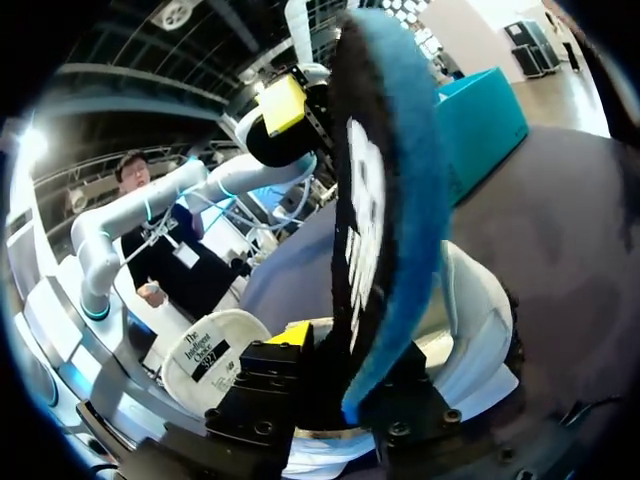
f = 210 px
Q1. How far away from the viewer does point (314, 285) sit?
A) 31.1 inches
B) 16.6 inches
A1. B

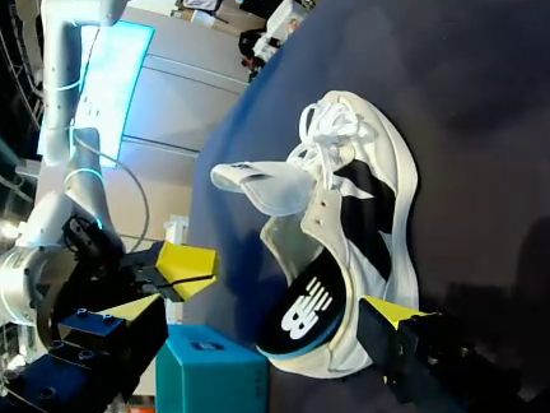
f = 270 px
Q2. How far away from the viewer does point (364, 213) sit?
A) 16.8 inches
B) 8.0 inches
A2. B

